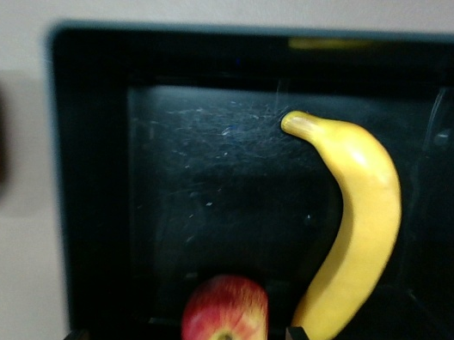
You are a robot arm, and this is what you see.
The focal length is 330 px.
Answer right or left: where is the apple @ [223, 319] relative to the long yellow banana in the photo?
left
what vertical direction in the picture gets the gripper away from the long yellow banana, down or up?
down
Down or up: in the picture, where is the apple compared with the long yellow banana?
down
